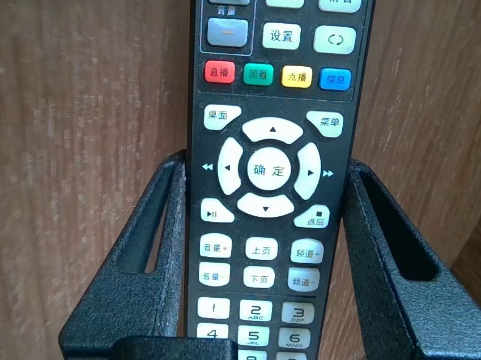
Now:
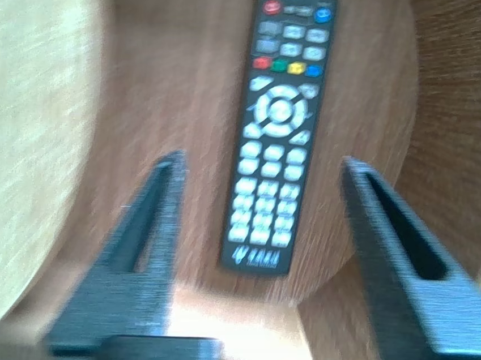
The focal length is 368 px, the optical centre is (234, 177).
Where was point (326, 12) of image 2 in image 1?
out of view
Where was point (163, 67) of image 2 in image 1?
[85, 56]
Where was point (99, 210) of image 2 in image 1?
[27, 294]
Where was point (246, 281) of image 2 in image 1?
hidden
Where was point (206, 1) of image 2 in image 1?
out of view
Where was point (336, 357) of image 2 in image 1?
out of view
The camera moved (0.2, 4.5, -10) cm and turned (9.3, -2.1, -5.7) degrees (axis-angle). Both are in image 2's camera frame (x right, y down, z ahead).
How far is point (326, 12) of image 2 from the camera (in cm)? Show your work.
Same point in image 1: out of view, so can't triangulate
Estimated depth ≈ 22.0 cm
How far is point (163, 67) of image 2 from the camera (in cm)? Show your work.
Same point in image 1: (85, 56)
Lens distortion: small
Corrected for the turn = (85, 56) rotated by (-9.3, 2.1, 5.7) degrees = (115, 108)
Disparity in x = 115 − 163 = -48 px
Pixels from centre = 115 − 234 = -119 px
Depth = (focal length × move right − pixels from centre × move ahead) / disparity = (368 × 0.2 − (-119) × (-10)) / (-48) = (73.6 − 1190) / (-48) = -1116.4 / (-48) = 23.3 cm
